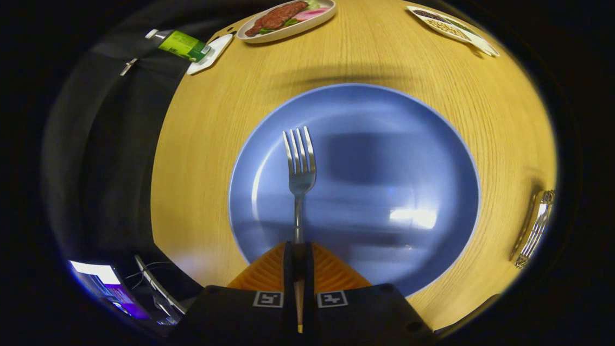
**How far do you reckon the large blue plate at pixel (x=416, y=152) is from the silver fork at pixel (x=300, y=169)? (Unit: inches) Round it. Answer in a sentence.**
That's roughly 4 inches.

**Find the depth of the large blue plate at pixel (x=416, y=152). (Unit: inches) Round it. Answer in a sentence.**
The large blue plate at pixel (x=416, y=152) sits about 5 inches away.

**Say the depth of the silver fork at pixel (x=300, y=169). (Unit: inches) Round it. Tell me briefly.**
Approximately 6 inches.

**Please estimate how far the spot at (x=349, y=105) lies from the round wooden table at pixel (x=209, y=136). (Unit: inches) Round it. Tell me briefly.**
Straight line: 8 inches.

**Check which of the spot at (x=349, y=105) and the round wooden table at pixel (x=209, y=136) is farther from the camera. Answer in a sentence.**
The round wooden table at pixel (x=209, y=136) is further.

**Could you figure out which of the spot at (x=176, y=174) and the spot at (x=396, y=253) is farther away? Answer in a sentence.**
It's the spot at (x=176, y=174).

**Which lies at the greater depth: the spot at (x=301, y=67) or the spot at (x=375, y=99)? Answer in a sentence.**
The spot at (x=301, y=67), it's more distant.

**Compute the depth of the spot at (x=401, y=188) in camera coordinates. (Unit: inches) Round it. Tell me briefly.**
Somewhere near 5 inches.

